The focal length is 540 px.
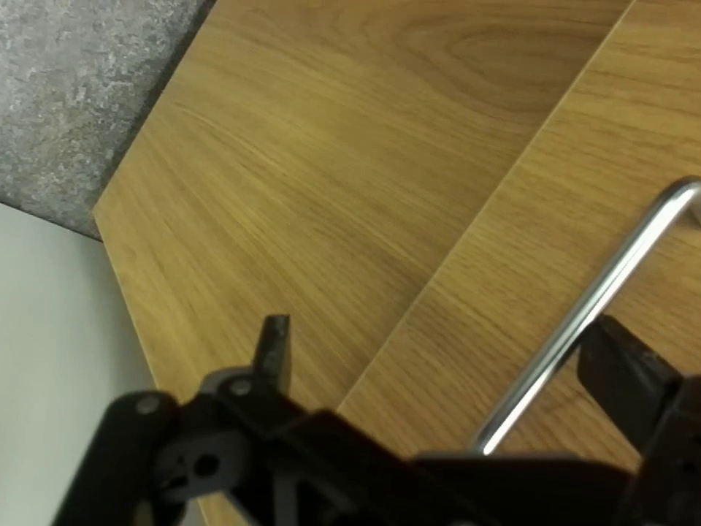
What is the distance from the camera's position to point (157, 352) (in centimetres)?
47.9

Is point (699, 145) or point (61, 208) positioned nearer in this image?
point (699, 145)

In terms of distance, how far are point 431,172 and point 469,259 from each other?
65 millimetres

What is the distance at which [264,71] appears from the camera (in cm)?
51.9

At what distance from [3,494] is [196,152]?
0.360 m

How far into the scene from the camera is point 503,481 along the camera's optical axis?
0.299 ft

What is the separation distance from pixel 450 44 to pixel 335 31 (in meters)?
0.146

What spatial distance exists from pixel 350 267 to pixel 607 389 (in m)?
0.198

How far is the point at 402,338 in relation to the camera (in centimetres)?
28.0

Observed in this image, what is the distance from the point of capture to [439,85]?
32.8cm

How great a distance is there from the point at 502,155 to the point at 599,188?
0.187 ft

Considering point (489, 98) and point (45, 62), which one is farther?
point (45, 62)

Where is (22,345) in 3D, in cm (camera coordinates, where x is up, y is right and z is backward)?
(-8.4, -33.6, -53.3)

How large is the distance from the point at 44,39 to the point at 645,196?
0.833m

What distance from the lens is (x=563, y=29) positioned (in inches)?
10.82

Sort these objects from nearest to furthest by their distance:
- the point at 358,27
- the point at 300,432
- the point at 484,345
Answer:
the point at 300,432
the point at 484,345
the point at 358,27

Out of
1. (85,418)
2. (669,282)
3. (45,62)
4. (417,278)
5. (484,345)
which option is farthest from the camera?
(45,62)

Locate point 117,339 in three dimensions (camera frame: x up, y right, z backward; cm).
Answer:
(-9.5, -29.0, -65.2)

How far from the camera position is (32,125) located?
805 millimetres

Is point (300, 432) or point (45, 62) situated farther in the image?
point (45, 62)

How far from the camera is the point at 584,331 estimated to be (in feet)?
0.521

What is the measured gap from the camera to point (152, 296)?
529 mm

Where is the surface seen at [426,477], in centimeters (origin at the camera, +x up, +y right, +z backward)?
(-3.2, 1.1, -8.0)
